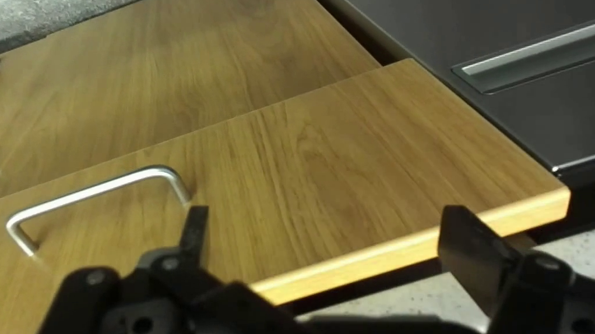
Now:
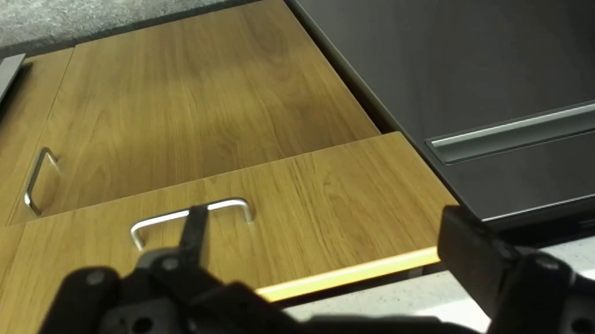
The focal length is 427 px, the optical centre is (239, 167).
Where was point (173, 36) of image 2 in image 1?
[147, 10]
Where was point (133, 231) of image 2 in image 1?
[10, 227]
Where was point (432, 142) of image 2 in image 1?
[462, 69]
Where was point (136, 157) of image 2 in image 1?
[77, 141]
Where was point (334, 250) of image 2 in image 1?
[306, 234]
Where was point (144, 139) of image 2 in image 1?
[91, 119]
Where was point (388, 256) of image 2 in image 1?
[396, 237]
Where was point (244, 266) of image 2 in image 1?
hidden
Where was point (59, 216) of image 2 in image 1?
out of view
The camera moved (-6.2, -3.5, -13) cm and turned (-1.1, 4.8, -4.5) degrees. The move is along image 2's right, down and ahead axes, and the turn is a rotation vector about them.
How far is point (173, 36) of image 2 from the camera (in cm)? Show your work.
Same point in image 1: (147, 10)
Lens distortion: small
Corrected for the turn = (147, 10) rotated by (1.1, -4.8, 4.5) degrees = (121, -11)
Shift in x = 121 - 173 = -52 px
Pixels from centre = 121 - 239 = -118 px
Depth = (focal length × move right - pixels from centre × move ahead) / shift = (427 × (-6.2) - (-118) × (-13)) / (-52) = (-2647.4 - 1534) / (-52) = -4181.4 / (-52) = 80.4 cm
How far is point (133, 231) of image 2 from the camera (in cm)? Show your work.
Same point in image 1: (10, 227)
Lens distortion: small
Corrected for the turn = (10, 227) rotated by (1.1, -4.8, 4.5) degrees = (-42, 201)
Shift in x = -42 - 133 = -175 px
Pixels from centre = -42 - 239 = -281 px
Depth = (focal length × move right - pixels from centre × move ahead) / shift = (427 × (-6.2) - (-281) × (-13)) / (-175) = (-2647.4 - 3653) / (-175) = -6300.4 / (-175) = 36.0 cm
